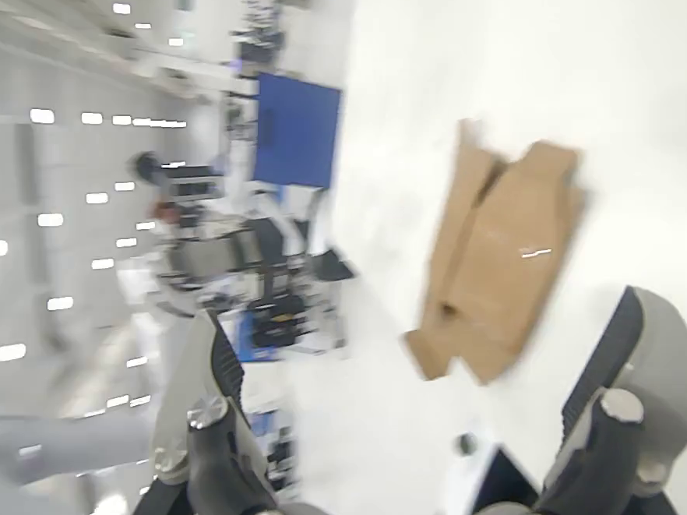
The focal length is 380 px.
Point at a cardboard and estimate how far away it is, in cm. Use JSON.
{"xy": [508, 221], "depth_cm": 25.5}
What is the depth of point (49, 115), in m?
4.88
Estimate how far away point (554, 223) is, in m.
0.22
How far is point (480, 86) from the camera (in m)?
0.32
